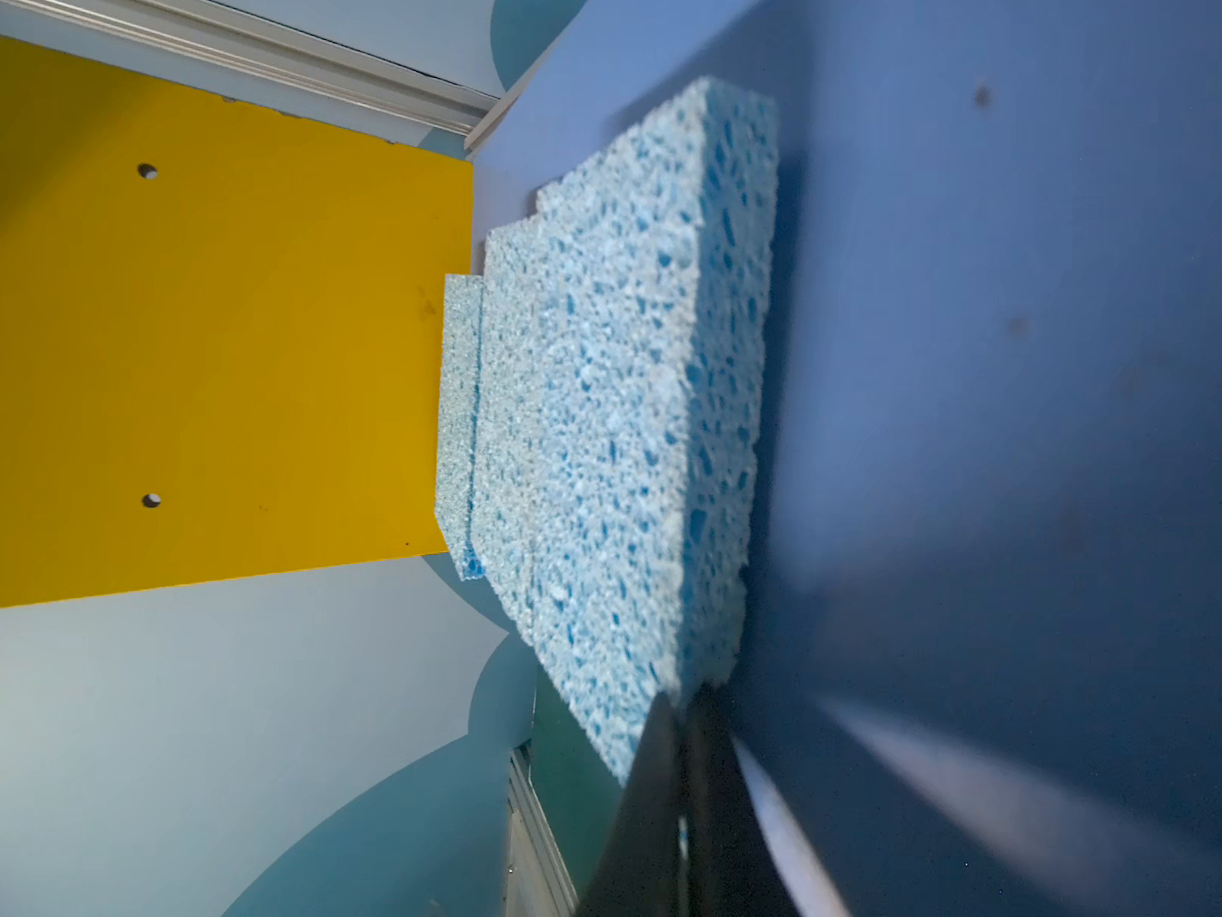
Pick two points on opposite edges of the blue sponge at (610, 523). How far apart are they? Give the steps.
Actual span ~ 11.2 cm
Endpoints: (596, 749), (637, 125)
Span in pixels = sqrt((637 - 596)**2 + (749 - 125)**2) = 625 px
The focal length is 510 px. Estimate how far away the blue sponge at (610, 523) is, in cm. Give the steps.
Depth = focal length * actual span / span in pixels = 510 * 11.2 / 625 = 9.1 cm
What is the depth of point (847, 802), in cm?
7.8
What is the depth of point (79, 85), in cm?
19.9
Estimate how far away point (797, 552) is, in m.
0.085
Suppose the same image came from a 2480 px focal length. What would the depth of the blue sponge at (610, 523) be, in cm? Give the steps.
Depth = focal length * actual span / span in pixels = 2480 * 11.2 / 625 = 44.4 cm
